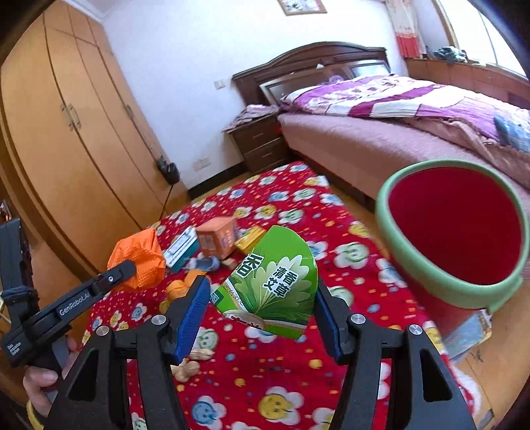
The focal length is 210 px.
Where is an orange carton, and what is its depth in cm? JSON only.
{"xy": [216, 235], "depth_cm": 26.7}
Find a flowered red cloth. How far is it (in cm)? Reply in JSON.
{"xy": [262, 379], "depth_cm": 14.8}
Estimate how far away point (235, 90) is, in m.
1.64
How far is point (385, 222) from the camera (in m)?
0.20
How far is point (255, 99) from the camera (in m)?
1.72
